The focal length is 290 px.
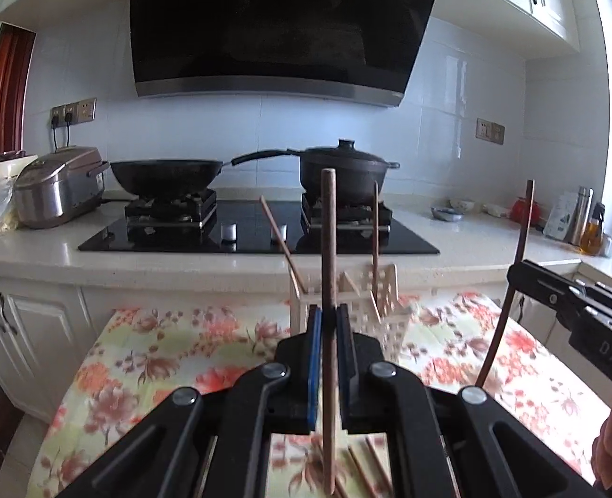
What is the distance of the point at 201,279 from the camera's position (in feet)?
1.528

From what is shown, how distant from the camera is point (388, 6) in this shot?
601 millimetres

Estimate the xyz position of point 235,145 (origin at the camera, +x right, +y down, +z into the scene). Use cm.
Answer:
(-24.9, -35.9, 95.2)

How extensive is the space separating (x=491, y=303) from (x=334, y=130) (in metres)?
0.760

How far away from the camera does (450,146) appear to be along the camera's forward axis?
1.037m

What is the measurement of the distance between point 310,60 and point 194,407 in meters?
0.916

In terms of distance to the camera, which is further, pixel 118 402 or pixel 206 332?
pixel 206 332

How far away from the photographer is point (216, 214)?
0.767 meters

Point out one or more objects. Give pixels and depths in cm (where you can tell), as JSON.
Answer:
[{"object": "cream lattice utensil holder", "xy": [377, 305]}, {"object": "floral cloth", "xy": [151, 357], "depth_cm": 38.1}]

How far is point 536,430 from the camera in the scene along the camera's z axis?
0.240 meters

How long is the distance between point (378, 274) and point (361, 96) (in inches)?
27.88

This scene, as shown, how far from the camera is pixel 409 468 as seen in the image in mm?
44

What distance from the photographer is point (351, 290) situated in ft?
1.173

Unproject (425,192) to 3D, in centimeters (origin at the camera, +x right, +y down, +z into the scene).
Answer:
(48.1, -23.0, 109.7)

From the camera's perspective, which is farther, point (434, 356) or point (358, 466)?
point (434, 356)

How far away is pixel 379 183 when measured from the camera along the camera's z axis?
70.5cm

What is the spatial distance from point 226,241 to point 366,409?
0.541m

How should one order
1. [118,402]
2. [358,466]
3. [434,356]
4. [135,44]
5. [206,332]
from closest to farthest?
[358,466], [118,402], [434,356], [206,332], [135,44]
